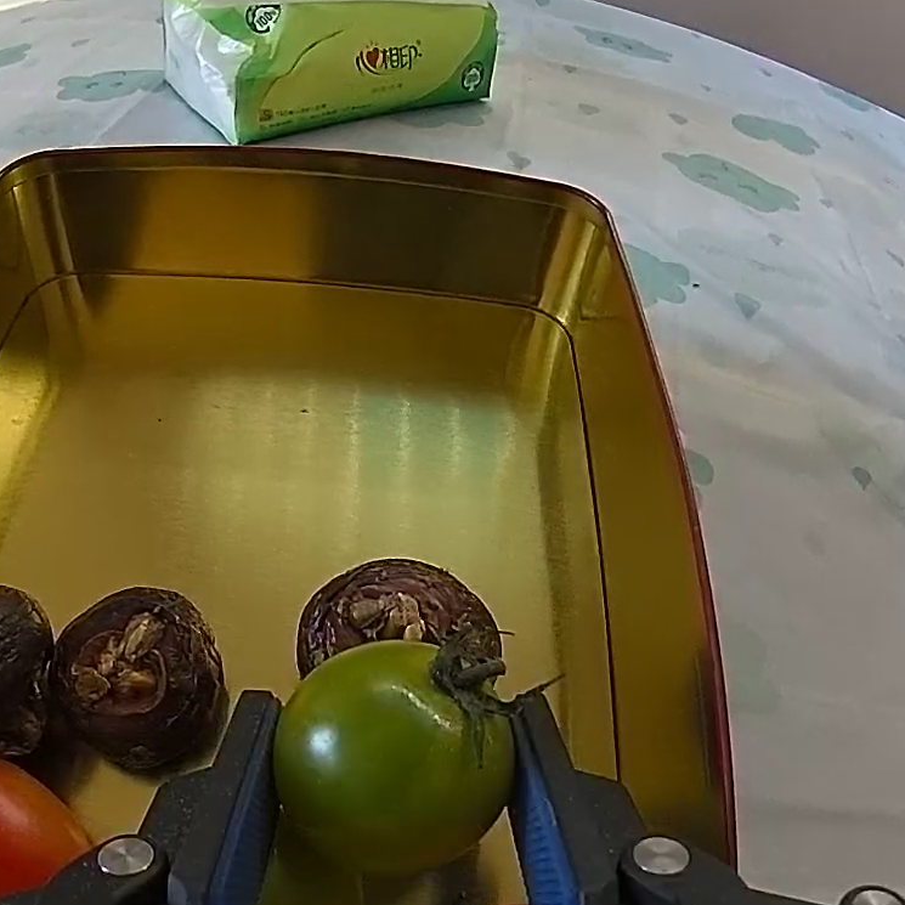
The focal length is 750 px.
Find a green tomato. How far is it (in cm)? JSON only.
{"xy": [396, 775], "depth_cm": 9.6}
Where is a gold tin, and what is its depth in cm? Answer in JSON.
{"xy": [220, 375], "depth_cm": 20.6}
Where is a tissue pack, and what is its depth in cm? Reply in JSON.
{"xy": [335, 20], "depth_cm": 25.5}
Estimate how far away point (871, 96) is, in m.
0.609
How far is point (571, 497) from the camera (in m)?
0.195
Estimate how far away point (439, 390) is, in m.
0.210
